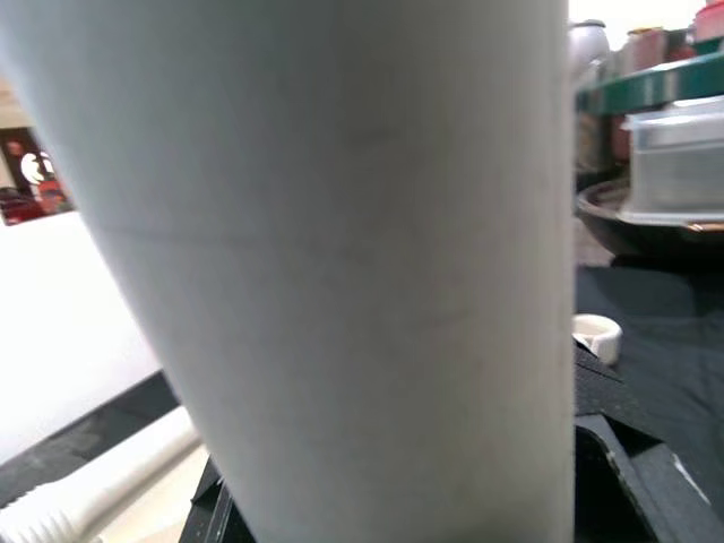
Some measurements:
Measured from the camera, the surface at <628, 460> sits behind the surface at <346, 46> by 2.0 cm.
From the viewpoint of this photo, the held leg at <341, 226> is 4.7 cm away.
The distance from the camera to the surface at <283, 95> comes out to 4.2 cm.
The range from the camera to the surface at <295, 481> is 6.0 cm.
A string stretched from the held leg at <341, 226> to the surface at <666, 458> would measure 5.4 cm.
